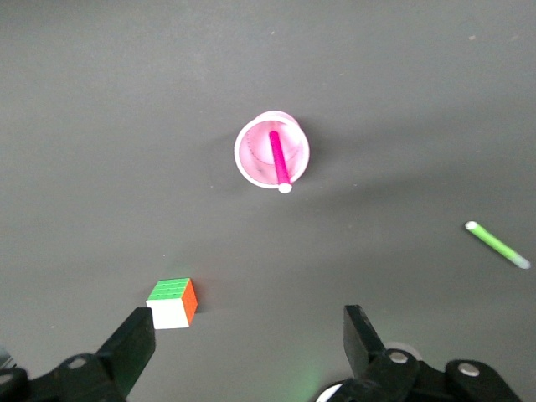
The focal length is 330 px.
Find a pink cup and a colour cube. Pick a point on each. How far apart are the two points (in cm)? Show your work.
Pink cup: pixel (254, 154), depth ≈ 49.1 cm
Colour cube: pixel (172, 301), depth ≈ 53.5 cm
Offset across the image ≈ 27.3 cm
Depth offset = 53.5 - 49.1 = 4.4 cm
Distance = √(offset across the image² + depth offset²) = √(27.3² + 4.4²) = 27.7 cm
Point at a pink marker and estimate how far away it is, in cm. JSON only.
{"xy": [283, 180], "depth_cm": 39.5}
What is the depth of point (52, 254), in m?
0.58
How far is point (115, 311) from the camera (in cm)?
62.2
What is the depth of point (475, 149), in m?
0.48
